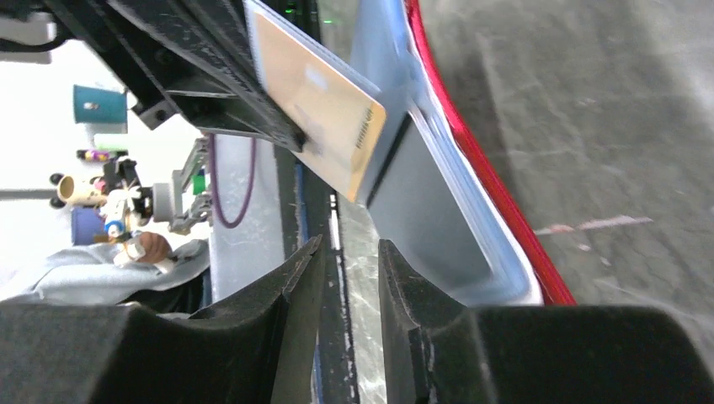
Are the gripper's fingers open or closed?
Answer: Slightly open
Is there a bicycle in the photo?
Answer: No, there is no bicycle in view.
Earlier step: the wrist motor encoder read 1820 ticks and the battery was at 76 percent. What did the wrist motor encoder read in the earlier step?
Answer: 1820 ticks
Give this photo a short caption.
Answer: Robot gripper in a cluttered workspace
how much further does the gripper need to advance to be level with the tan card at [316, 109]
Tell me briefly.
Answer: Around 3.5 centimeters to go.
The tan card at [316, 109] right of the gripper? (yes/no)
Answer: no
